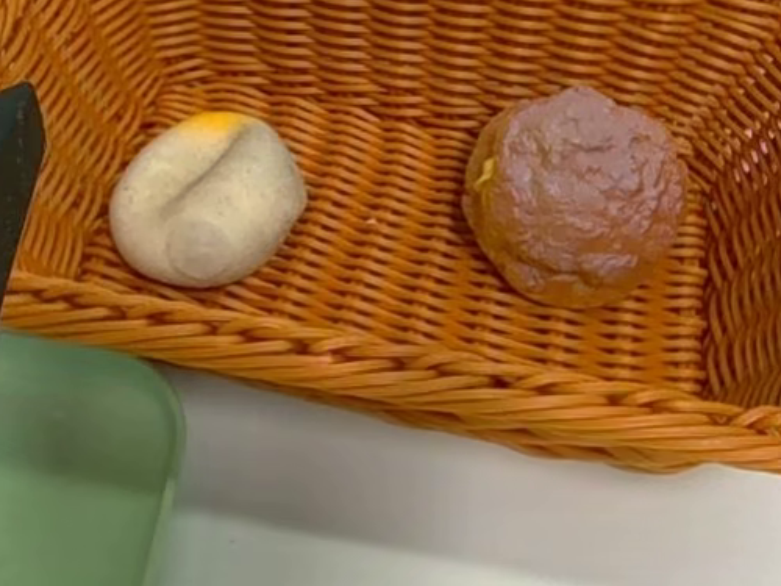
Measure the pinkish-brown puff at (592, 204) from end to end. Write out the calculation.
True span ≈ 7.3 cm
Opposite edges: (467, 163), (675, 232)
Span in the image = sqrt((675 - 467)^2 + (232 - 163)^2) = 219 px
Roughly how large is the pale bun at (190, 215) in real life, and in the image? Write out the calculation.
True span ≈ 6.7 cm
Opposite edges: (128, 264), (283, 143)
Span in the image = sqrt((283 - 128)^2 + (264 - 143)^2) = 197 px
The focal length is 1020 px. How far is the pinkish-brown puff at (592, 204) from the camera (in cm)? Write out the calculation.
Distance = focal length * true span / span in the image = 1020 * 7.3 / 219 = 34.0 cm
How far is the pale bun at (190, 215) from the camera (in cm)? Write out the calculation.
Distance = focal length * true span / span in the image = 1020 * 6.7 / 197 = 34.7 cm
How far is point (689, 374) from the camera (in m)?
0.346
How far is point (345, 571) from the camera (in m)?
0.318
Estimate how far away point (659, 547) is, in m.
0.328
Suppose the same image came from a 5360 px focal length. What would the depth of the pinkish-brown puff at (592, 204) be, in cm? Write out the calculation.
Distance = focal length * true span / span in the image = 5360 * 7.3 / 219 = 178.7 cm
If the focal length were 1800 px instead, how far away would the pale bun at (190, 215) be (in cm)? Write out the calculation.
Distance = focal length * true span / span in the image = 1800 * 6.7 / 197 = 61.2 cm
